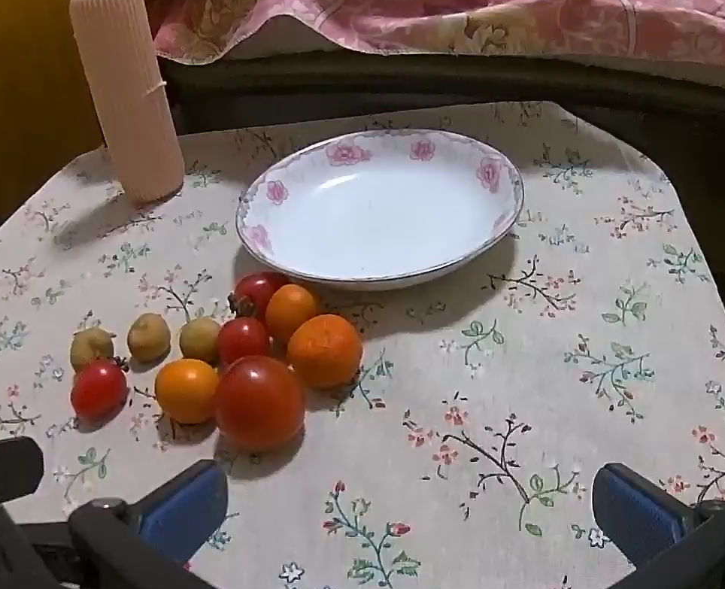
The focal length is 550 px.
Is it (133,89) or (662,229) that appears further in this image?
(133,89)

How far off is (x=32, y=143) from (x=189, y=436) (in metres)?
0.755

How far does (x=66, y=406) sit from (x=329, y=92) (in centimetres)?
31.6

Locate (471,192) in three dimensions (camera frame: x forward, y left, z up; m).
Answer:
(0.376, -0.074, 0.071)

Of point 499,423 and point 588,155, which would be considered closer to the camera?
point 499,423

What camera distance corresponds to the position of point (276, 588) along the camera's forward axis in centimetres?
20.0

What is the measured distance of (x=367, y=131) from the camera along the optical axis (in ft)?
1.486

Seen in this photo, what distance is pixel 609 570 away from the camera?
7.20 inches

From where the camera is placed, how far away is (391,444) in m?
0.248

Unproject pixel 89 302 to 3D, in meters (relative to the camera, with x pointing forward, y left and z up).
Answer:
(0.358, 0.191, -0.002)

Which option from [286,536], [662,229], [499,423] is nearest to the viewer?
[286,536]

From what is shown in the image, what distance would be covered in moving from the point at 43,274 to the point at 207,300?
0.162m

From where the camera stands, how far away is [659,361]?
25.7cm

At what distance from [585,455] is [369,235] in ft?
0.655

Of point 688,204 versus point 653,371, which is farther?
point 688,204

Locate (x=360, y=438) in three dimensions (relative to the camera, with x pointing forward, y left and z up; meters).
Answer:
(0.253, 0.001, -0.066)

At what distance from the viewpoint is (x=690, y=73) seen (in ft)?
1.214

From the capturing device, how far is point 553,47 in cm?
38.0

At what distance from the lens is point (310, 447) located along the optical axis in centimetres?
25.2

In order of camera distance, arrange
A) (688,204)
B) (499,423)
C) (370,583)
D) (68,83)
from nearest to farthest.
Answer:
1. (370,583)
2. (499,423)
3. (688,204)
4. (68,83)

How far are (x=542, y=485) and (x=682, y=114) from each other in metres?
0.340

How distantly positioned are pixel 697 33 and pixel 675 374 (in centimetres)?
27.8

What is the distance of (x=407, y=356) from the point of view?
285 millimetres
